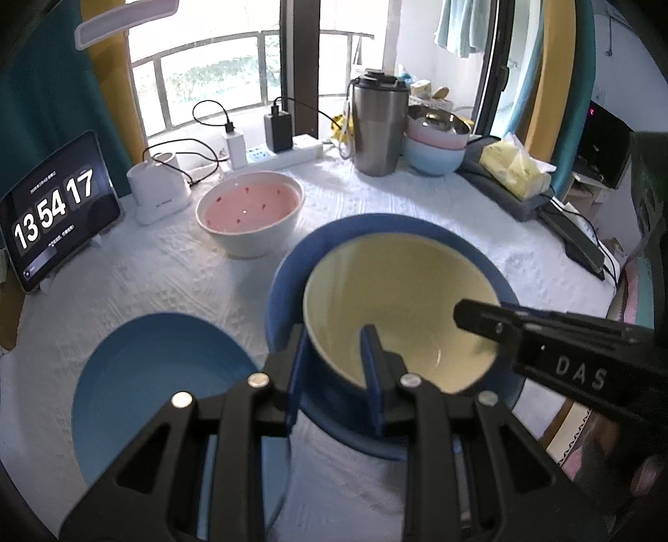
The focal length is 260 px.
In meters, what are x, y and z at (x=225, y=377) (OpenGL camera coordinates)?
(-0.081, -0.082, -0.169)

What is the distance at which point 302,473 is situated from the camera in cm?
14.0

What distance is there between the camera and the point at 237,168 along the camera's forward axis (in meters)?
0.37

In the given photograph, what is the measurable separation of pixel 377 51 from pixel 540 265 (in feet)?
7.44

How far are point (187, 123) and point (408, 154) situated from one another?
181.1cm

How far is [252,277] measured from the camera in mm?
258

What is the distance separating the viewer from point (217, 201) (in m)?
0.28

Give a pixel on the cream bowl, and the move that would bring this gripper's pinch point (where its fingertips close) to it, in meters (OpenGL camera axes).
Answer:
(401, 300), offset (0.051, 0.012, -0.052)

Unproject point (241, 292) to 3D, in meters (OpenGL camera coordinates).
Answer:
(-0.090, -0.024, -0.244)

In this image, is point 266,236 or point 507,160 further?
point 507,160

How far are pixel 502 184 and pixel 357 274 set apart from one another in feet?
1.23

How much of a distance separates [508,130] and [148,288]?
140.0 centimetres

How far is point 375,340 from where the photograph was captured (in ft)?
0.34

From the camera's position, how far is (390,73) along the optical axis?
5.667ft

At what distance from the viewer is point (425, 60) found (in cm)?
170.0

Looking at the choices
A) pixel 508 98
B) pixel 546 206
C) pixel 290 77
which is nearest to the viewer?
pixel 546 206

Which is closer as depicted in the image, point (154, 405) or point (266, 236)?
point (154, 405)

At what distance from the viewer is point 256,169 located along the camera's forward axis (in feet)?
1.27
